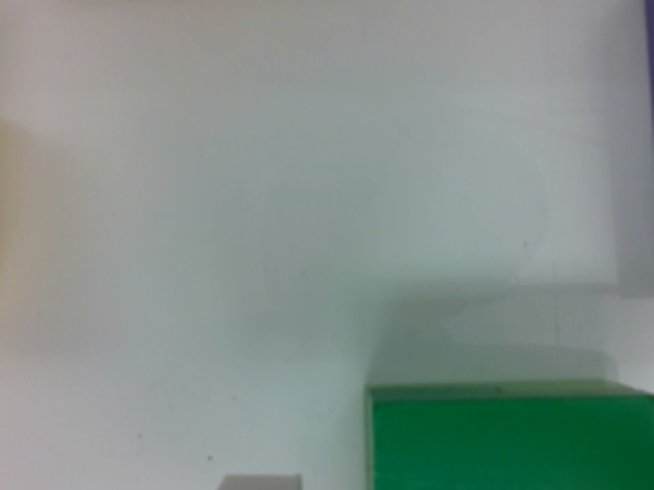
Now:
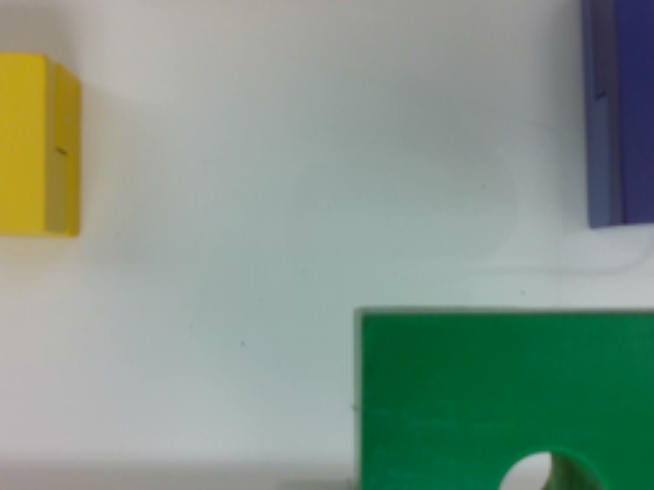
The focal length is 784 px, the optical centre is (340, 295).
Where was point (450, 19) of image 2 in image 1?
[476, 25]
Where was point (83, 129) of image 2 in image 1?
out of view
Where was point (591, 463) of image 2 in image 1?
on the gripper
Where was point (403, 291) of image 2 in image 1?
[422, 381]
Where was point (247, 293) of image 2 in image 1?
[216, 389]
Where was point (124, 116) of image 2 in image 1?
[48, 159]
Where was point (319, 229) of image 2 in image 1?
[309, 302]
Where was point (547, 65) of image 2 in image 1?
[604, 83]
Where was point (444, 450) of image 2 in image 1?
moved
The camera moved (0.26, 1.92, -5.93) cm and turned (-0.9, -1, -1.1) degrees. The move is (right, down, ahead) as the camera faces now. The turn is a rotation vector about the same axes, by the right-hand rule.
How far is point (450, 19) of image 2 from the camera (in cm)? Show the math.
In image 1: (476, 25)
Lens distortion: small
Without the rotation = (476, 25) rotated by (0.9, 1, 1.1) degrees = (496, 13)
Shift in x = 496 - 450 = 46 px
Pixels from centre = 496 - 340 = 156 px
Depth = (focal length * move right - pixels from centre * move ahead) / shift = (784 * 0.26 - 156 * (-5.93)) / 46 = (203.84 - (-925.08)) / 46 = 1128.92 / 46 = 24.5 cm
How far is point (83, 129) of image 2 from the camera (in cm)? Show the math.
In image 1: out of view, so can't triangulate
Estimated depth ≈ 24.4 cm
